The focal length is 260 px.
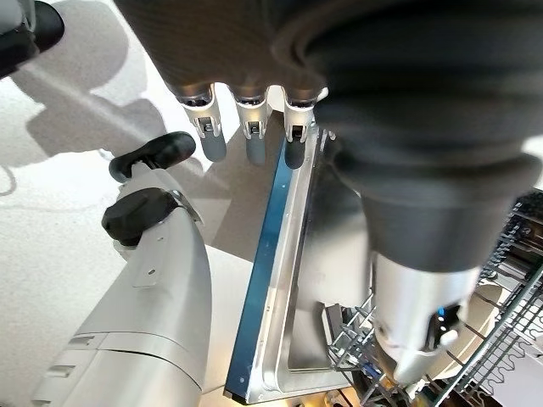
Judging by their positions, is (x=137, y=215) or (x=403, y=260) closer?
(x=403, y=260)

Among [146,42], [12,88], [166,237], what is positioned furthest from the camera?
[12,88]

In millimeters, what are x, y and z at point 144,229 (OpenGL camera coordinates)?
(-146, -10, -294)

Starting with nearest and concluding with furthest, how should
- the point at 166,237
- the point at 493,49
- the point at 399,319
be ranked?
the point at 493,49
the point at 399,319
the point at 166,237

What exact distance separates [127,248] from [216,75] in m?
0.28

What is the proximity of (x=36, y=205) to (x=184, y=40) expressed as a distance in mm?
699

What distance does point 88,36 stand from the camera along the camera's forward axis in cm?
51.2

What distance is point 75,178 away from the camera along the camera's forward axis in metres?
0.59

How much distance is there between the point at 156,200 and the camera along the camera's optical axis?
12.18 inches

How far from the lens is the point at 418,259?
83mm

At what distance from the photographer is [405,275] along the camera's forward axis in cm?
9.0

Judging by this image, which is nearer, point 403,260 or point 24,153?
point 403,260

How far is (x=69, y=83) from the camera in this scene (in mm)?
524

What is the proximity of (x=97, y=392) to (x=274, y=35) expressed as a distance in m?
0.17

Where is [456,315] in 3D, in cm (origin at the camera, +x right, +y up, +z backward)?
(6.7, -3.5, -10.1)

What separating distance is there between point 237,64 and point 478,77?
60 millimetres

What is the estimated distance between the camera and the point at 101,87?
0.55 metres

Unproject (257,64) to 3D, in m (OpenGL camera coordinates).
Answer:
(-0.006, 0.045, -0.077)

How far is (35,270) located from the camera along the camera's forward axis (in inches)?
24.15

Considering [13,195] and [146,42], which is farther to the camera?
[13,195]

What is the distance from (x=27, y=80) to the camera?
0.49 meters

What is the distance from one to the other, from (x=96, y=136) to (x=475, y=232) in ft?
2.27

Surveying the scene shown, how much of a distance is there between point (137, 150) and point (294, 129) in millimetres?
556
